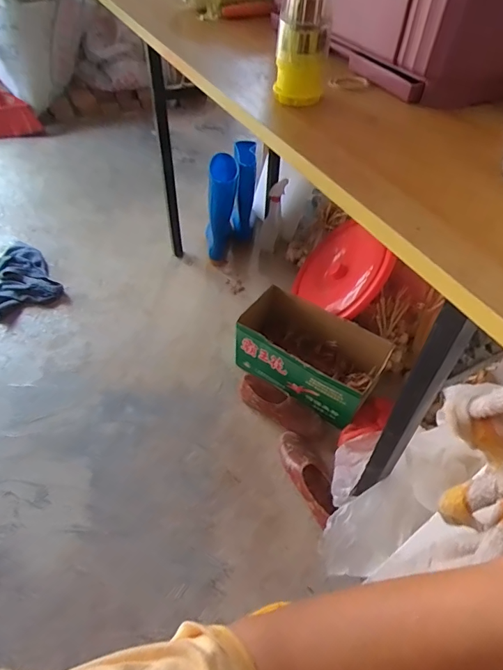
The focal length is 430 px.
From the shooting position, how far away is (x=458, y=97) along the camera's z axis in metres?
0.440

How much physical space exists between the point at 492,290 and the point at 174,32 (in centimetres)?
66.4

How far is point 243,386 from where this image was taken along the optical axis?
1.033 metres

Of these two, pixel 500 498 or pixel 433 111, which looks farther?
pixel 433 111

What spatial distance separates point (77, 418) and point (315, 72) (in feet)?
2.959

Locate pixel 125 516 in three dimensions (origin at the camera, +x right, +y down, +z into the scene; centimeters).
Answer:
(-26.4, 38.1, 89.4)

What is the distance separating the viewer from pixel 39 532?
0.877m

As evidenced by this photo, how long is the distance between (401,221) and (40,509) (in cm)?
93.2

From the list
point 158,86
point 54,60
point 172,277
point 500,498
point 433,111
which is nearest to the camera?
point 500,498

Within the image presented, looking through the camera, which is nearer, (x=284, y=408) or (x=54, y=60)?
(x=284, y=408)

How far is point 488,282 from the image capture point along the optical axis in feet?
0.890

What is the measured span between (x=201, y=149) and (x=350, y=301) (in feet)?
3.090

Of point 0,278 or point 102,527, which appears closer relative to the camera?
point 102,527

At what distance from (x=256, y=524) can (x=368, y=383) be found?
1.375 feet

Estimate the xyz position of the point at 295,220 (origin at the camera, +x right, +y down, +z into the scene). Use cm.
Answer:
(14.6, -38.4, 142.5)

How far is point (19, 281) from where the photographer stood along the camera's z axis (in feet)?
4.686

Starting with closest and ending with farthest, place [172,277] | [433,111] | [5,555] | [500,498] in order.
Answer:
[500,498] < [433,111] < [5,555] < [172,277]

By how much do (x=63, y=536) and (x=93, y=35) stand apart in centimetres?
180.7

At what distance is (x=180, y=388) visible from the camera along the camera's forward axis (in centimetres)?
109.1

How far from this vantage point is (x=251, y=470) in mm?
958

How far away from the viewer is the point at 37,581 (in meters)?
0.831

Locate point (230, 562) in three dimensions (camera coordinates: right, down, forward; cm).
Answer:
(-4.2, 45.1, 84.3)

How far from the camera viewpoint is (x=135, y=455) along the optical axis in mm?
974
